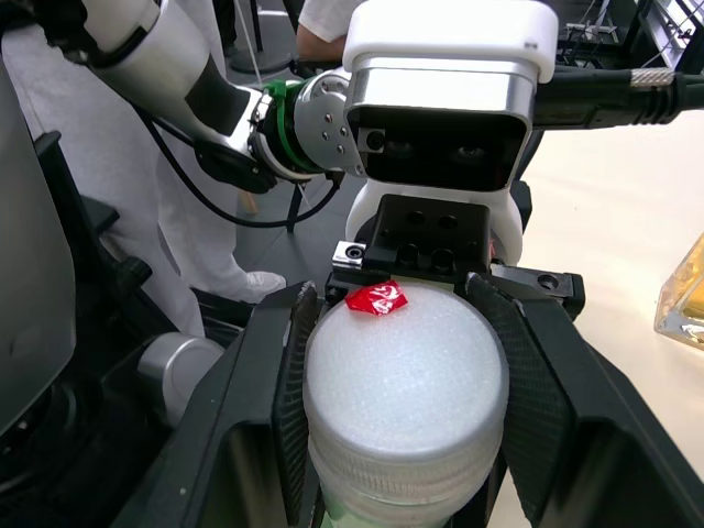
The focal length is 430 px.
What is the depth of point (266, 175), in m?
0.308
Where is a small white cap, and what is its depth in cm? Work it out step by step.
Position in the image: (407, 385)
Edges: (305, 404), (505, 404)
Apparent span = 505 - 305 = 200 px
Real span: about 3.3 cm
Distance = focal length * real span / apparent span = 430 * 3.3 / 200 = 7.1 cm
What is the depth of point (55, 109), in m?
0.579
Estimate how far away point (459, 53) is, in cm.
9.0
